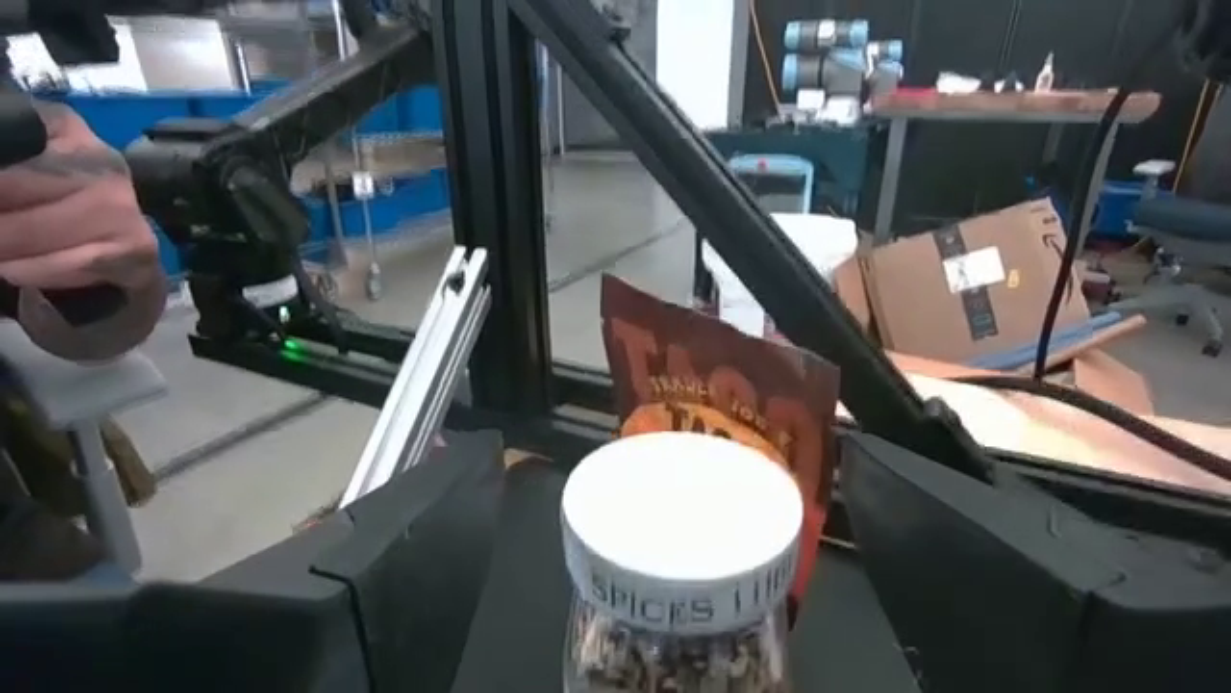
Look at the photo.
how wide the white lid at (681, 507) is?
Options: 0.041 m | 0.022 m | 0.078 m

0.041 m

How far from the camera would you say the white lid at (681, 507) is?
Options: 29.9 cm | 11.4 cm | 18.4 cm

11.4 cm

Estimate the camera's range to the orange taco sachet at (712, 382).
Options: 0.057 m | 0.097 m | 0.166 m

0.166 m

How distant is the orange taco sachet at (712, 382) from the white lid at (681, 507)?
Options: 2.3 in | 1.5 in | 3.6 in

2.3 in

